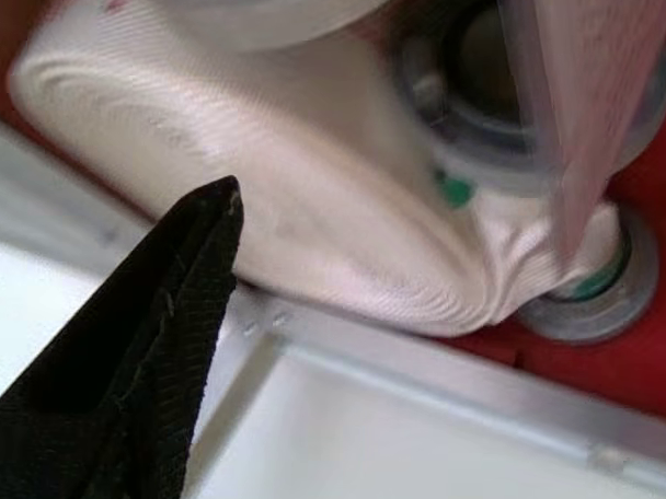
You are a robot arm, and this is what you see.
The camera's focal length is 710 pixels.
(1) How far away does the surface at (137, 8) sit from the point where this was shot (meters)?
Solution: Maybe 0.268 metres.
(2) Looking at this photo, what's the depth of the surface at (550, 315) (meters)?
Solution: 0.461 metres, roughly.
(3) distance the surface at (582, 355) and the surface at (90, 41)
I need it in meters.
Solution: Around 0.359 metres, point to point.
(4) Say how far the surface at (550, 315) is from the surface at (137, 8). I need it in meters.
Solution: Somewhere around 0.316 metres.
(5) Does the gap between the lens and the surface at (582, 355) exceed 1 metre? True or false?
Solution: False
